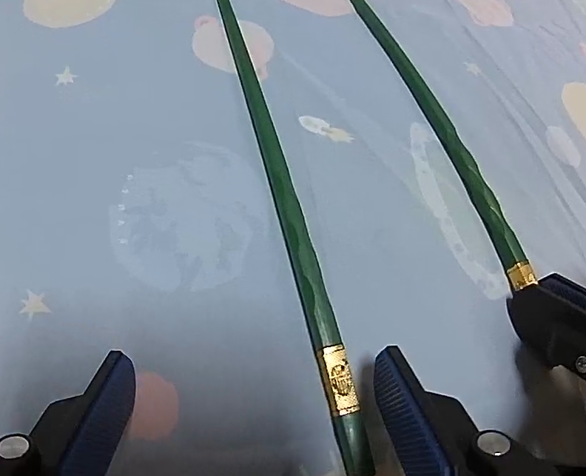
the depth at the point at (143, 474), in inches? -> 4.1 in.
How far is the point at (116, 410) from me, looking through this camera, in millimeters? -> 98 mm.
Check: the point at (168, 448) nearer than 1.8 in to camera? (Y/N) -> N.
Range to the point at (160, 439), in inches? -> 4.3 in.
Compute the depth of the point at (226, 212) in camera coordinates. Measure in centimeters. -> 14.3 cm.
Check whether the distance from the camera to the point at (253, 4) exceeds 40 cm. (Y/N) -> N.
